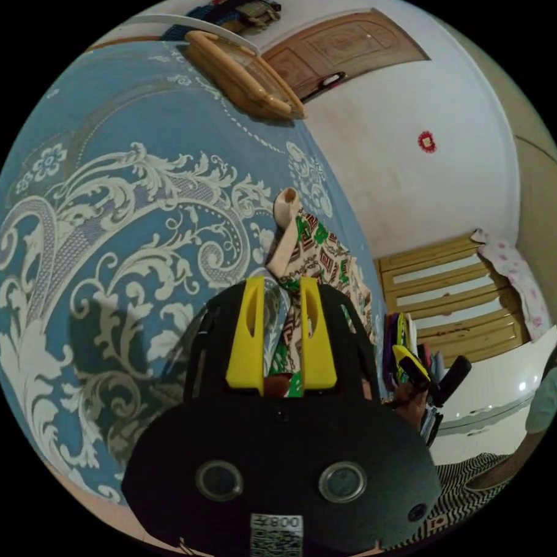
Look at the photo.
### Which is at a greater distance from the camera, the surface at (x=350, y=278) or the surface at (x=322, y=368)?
the surface at (x=350, y=278)

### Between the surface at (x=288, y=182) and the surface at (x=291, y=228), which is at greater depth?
the surface at (x=288, y=182)

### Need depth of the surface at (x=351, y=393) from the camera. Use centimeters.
5.4 cm

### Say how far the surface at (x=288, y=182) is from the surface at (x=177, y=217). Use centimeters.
26.5 cm

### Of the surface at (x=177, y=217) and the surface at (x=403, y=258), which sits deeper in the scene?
the surface at (x=403, y=258)

